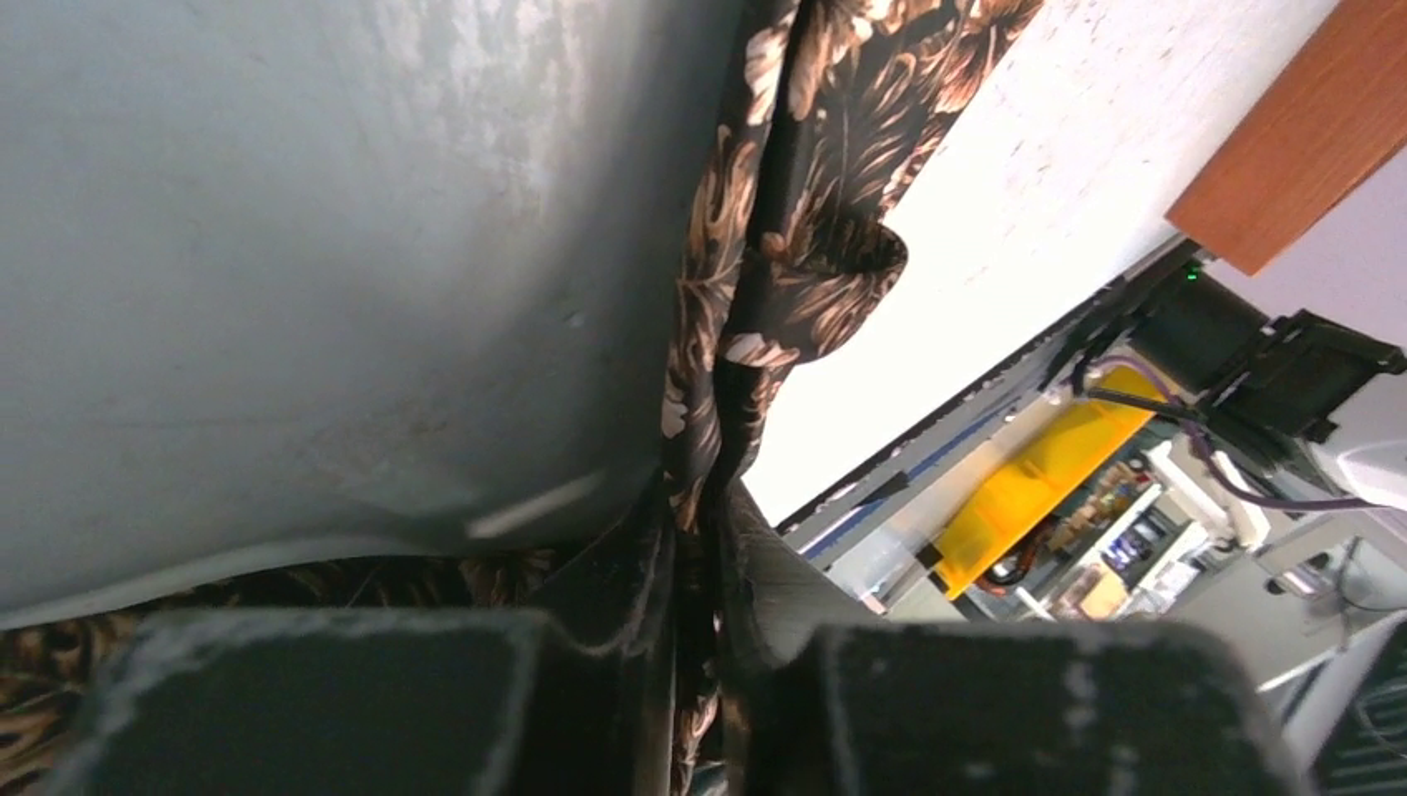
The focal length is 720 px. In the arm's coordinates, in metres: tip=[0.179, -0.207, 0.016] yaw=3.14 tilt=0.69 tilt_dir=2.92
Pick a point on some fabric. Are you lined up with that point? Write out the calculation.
Fabric: pixel (856, 73)
Going straight down, the gripper lands at: (668, 451)
Error right in the image: about 0.025 m
Error up in the image: about 0.084 m
Image right, in the arm's axes = (cos(yaw), sin(yaw)) = (cos(3.14), sin(3.14)) = (-1.000, 0.002)
Image up, in the arm's axes = (-sin(yaw), cos(yaw)) = (-0.002, -1.000)
Move = error right * image right + error up * image up = 0.025 * (-1.000, 0.002) + 0.084 * (-0.002, -1.000) = (-0.025, -0.084) m
Goal = tip + move = (0.179, -0.207) + (-0.025, -0.084) = (0.154, -0.291) m
Length of the move = sqrt((-0.025)^2 + (-0.084)^2) = 0.088 m
Lined up (within 0.02 m)? 0.088 >= 0.02, so no
